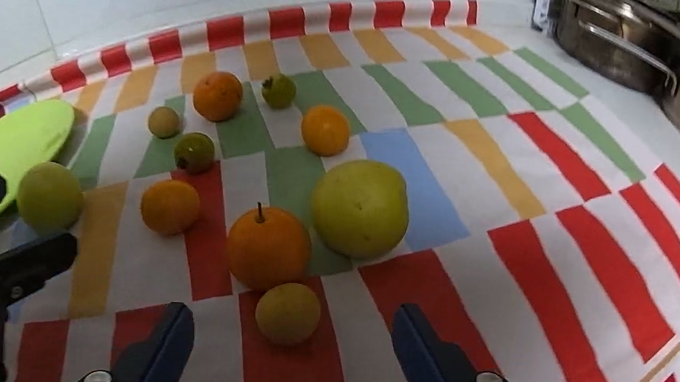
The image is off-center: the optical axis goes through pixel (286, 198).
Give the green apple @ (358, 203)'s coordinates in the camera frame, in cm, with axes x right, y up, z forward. (2.9, 0.2, 15.9)
